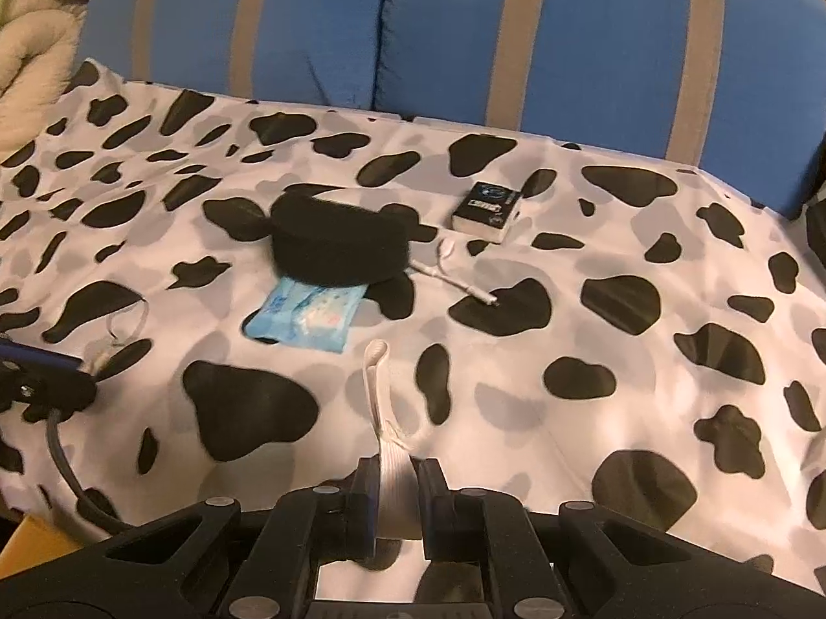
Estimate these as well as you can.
Question: How far is the small box near <486, 213> away from the white strap near <399, 504>? Roughly is fine.
Answer: 14 inches

Question: Judging by the image, how wide do you think the small box near <486, 213> is? Roughly is fine.
Answer: 2 inches

Question: Where along the depth axis is the white strap near <399, 504>, counting from the camera? Roughly is fine.
Answer: 5 inches

